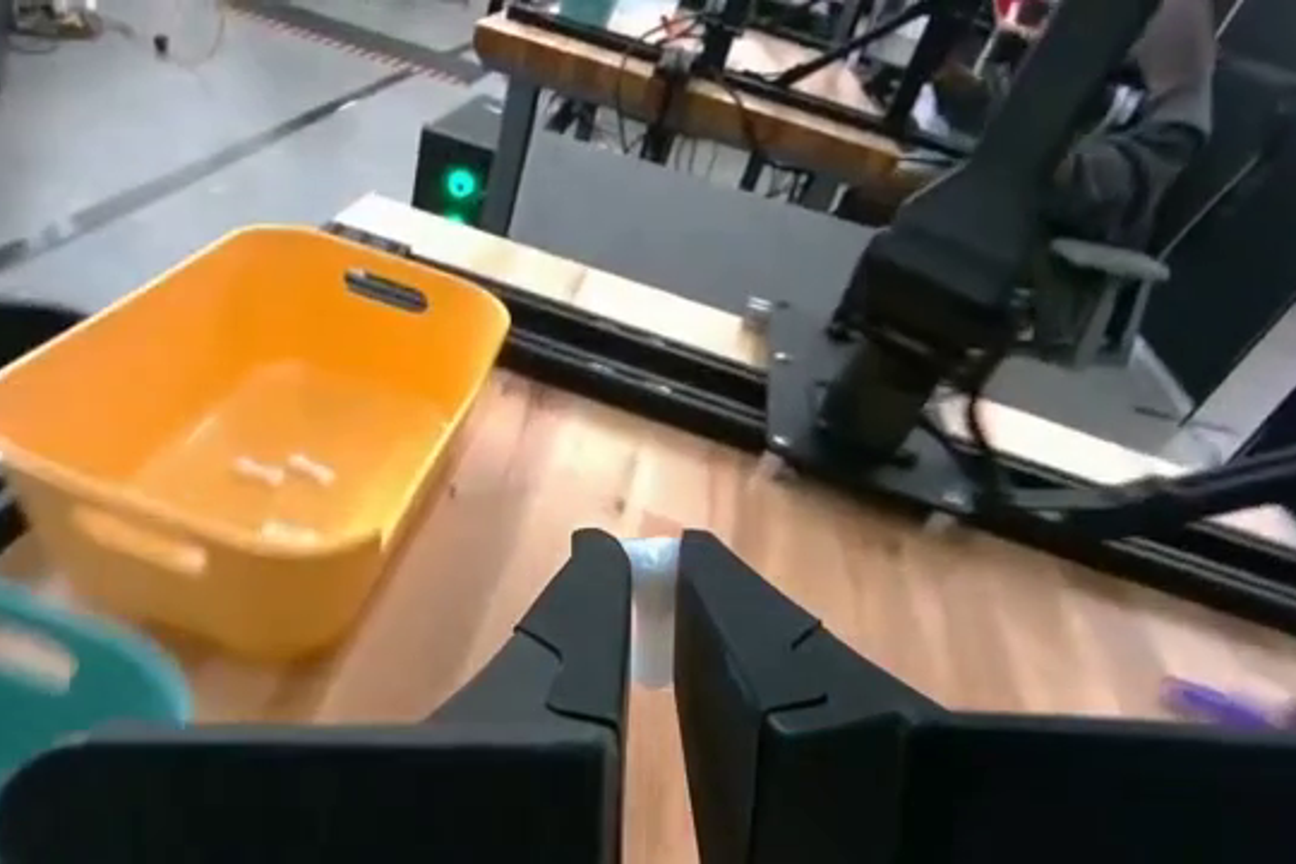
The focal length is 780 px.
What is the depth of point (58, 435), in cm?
28.6
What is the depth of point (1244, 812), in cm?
3.5
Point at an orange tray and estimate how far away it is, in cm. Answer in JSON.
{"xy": [236, 430], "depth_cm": 37.6}
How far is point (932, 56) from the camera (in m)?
1.389
